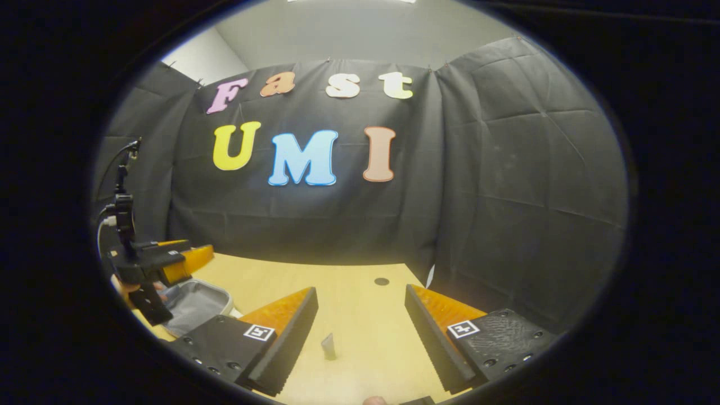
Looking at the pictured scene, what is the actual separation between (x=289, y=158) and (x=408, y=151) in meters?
0.58

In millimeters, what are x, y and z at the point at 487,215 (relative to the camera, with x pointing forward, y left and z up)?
(608, -517, -39)

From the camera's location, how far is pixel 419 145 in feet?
2.70

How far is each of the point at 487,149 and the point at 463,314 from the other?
79.6 centimetres

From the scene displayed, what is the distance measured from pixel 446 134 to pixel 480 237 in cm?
61.2

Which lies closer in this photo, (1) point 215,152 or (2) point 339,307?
(2) point 339,307

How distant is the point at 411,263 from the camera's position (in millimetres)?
868

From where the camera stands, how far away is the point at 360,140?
0.81 metres

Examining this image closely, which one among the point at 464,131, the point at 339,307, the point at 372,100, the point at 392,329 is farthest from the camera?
the point at 372,100

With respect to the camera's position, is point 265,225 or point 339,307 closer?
point 339,307

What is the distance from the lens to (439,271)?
808mm

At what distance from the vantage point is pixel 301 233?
0.80m

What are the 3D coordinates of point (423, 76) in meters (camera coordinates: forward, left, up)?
(0.822, -0.408, 0.965)

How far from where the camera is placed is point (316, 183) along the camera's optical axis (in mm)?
797

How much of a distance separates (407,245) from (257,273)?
69.2 centimetres

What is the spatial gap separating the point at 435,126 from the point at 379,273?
86.4 cm

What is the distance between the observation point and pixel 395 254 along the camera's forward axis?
85.6 centimetres

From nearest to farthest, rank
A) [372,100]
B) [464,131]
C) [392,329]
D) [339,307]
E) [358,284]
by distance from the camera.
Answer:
[392,329] → [339,307] → [358,284] → [464,131] → [372,100]

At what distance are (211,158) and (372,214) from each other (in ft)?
3.17

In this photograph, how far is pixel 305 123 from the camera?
0.78m

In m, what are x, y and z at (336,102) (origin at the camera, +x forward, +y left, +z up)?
(0.785, 0.131, 0.623)

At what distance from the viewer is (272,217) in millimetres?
784

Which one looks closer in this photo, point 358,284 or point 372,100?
point 358,284
